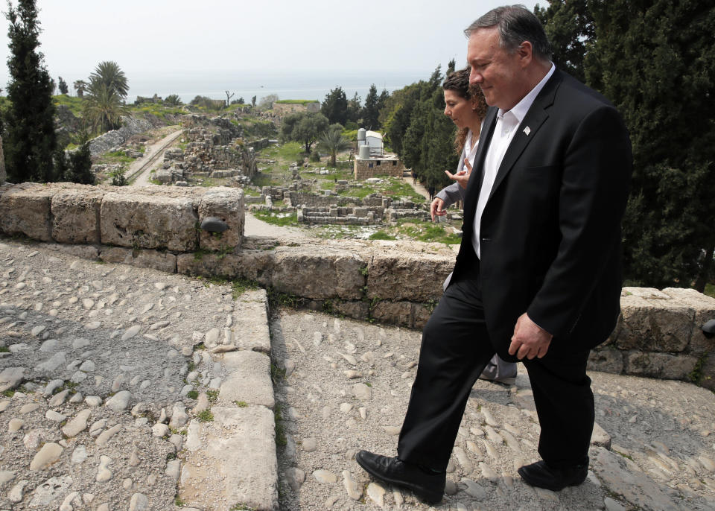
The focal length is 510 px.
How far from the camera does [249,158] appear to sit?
3378 centimetres

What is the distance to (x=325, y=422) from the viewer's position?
296 cm

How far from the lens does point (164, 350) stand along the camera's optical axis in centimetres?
323

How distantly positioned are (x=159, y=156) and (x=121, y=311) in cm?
2992

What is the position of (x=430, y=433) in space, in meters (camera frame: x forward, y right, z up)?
(2.33, 0.33, -0.81)

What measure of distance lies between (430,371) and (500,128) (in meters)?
1.14

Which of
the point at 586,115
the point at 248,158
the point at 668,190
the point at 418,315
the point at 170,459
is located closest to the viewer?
the point at 586,115

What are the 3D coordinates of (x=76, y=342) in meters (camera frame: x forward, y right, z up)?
(3.14, -1.72, -0.53)

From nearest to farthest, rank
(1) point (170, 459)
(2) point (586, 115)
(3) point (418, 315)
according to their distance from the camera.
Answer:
(2) point (586, 115), (1) point (170, 459), (3) point (418, 315)

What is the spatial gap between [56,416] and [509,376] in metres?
2.75

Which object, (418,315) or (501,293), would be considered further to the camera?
(418,315)

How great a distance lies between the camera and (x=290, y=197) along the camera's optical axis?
27.4 meters

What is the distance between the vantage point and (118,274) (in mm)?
4184

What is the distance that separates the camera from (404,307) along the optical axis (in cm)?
438

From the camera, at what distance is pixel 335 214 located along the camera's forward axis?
2441 centimetres

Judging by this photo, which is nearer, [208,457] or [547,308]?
[547,308]

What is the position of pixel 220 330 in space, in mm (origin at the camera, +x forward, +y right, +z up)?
(3557, -949, -520)

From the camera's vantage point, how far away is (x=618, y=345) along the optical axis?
4.32 metres

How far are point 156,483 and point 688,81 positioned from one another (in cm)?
1193

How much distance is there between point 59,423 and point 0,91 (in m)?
13.4

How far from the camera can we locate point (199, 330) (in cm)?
353

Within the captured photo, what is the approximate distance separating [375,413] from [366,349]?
2.78 feet

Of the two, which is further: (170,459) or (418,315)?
(418,315)
